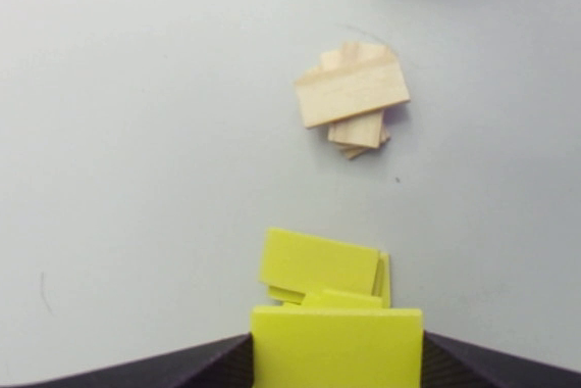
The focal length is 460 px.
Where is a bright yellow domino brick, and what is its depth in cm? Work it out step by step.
Position in the image: (310, 263)
Endpoints: (262, 256), (374, 278)
Span in pixels = √((374 - 262)² + (278 - 256)²) = 114 px
Actual span ≈ 4.1 cm
Distance = focal length × actual span / span in pixels = 460 × 4.1 / 114 = 16.5 cm
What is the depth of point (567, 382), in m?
0.07
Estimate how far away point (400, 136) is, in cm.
17.7
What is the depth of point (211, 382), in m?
0.10
